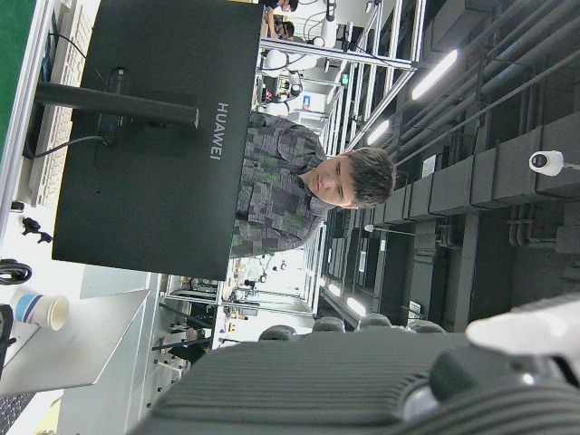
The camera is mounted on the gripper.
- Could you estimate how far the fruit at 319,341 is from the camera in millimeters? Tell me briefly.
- I'd need a view that shows the fruit, and this one doesn't.
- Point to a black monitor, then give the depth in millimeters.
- 155,146, 765 millimeters
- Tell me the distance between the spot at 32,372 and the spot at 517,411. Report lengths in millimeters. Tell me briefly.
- 928 millimeters or so.
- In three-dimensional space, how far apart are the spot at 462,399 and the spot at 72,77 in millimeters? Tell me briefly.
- It's about 948 millimeters.
